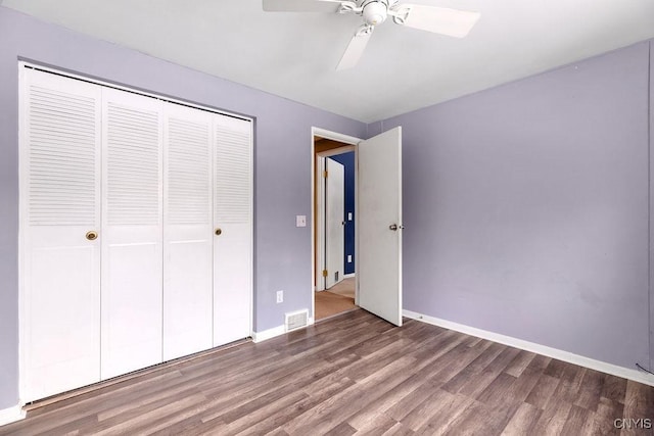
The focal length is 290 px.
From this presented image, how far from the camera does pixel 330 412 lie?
5.51ft

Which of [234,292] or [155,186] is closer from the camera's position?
[155,186]

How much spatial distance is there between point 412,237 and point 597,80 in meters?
1.94

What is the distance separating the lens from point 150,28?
70.3 inches

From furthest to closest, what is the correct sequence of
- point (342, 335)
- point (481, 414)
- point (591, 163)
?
point (342, 335) → point (591, 163) → point (481, 414)

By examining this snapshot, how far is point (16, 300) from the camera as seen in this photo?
1.63 meters

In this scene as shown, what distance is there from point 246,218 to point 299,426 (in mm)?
1667

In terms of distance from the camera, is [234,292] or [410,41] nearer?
[410,41]

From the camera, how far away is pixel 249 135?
267 cm

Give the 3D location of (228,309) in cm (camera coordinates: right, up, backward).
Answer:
(-86, -80, -255)

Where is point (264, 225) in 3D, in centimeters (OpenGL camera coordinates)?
(-58, -7, -269)

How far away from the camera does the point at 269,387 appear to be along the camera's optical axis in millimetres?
1930

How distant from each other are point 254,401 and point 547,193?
2611mm

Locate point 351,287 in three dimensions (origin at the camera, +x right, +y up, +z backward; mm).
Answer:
(379, -1096, -4609)

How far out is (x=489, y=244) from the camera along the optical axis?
265 cm

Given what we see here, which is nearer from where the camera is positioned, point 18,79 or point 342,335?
point 18,79

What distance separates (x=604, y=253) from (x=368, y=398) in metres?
1.95

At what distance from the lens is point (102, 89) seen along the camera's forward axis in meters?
1.95

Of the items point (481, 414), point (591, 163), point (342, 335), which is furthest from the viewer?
point (342, 335)

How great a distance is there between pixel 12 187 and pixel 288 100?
6.86 ft

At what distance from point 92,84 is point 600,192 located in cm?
358

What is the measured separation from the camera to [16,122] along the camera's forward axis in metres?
1.63

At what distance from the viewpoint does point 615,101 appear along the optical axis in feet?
6.73
